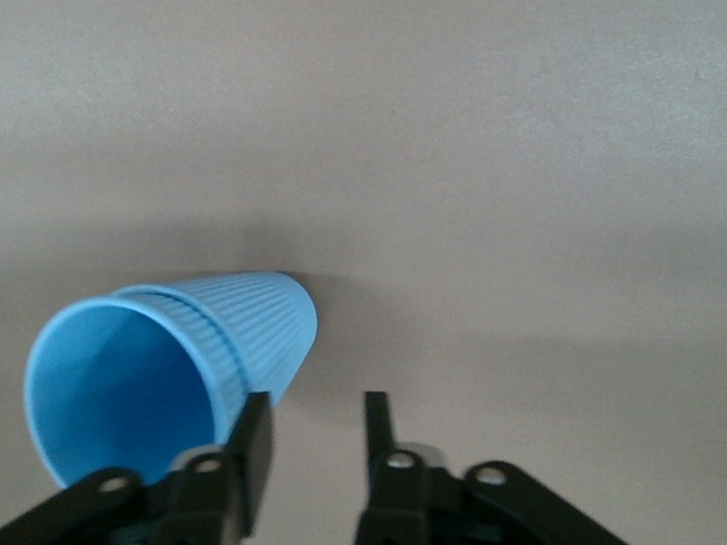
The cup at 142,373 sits 9.8 centimeters from the gripper's fingertips.
